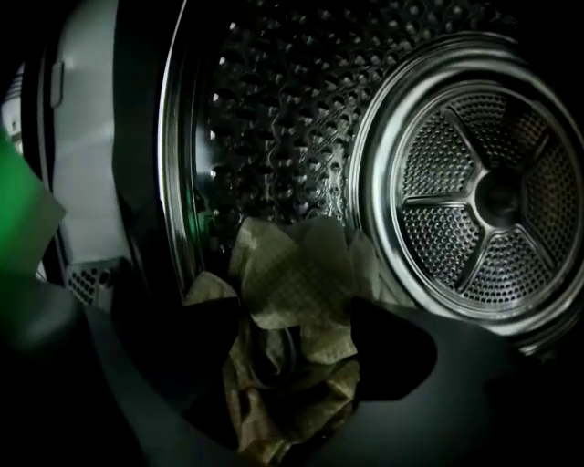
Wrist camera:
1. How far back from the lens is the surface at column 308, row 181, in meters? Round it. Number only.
0.24
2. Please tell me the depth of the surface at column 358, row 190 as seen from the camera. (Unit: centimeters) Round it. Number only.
28
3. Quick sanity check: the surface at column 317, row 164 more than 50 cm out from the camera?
No.
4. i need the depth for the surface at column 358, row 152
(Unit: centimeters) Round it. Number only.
26
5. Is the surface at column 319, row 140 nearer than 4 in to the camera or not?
No.
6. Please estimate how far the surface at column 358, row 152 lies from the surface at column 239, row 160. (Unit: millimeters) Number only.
248
